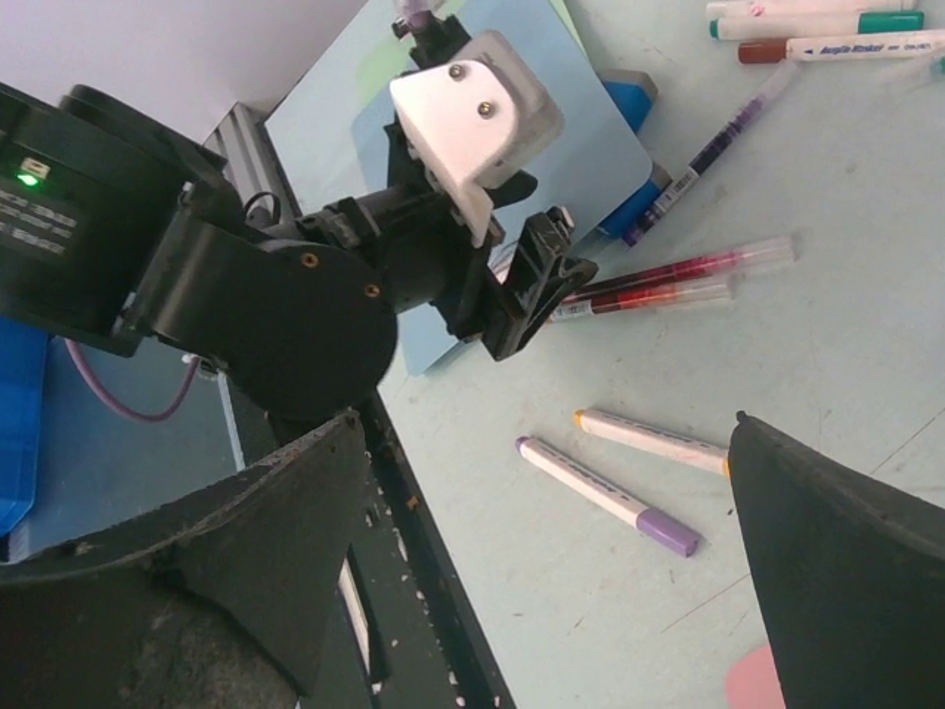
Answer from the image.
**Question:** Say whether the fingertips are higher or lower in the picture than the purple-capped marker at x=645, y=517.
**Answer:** In the picture, the fingertips appear higher than the purple-capped marker at x=645, y=517.

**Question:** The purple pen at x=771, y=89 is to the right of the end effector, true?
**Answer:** Yes.

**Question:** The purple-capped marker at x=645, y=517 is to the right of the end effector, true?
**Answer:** Yes.

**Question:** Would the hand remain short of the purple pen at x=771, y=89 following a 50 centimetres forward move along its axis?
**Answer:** No.

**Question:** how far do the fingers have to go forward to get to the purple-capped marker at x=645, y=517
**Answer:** 0.059 metres ahead.

